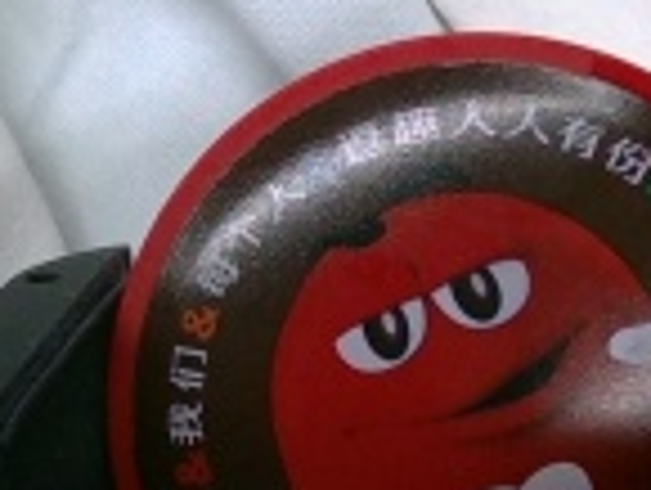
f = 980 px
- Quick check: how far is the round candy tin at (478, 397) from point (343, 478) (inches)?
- About 0.5 in apart.
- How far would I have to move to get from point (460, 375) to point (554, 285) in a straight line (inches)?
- Around 0.4 in, point to point.
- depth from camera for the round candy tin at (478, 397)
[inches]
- The depth is 2.8 in.
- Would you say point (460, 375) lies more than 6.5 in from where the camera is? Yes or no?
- No
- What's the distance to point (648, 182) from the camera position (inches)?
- Close to 2.8 in.
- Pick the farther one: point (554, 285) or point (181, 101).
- Point (181, 101) is further.
